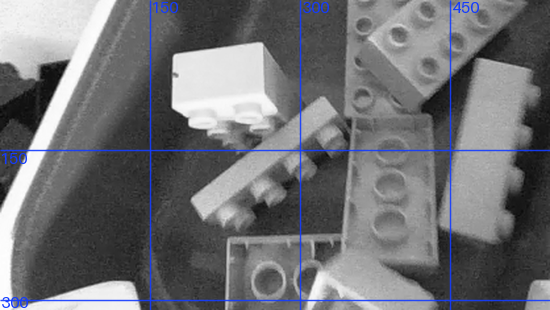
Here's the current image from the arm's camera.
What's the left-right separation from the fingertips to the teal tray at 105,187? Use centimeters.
About 8.4 cm to the left, I think.
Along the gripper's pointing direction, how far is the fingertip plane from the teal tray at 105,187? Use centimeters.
Roughly 9.2 cm ahead of the tips.
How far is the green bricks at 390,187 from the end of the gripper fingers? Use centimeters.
Something like 10.2 cm.
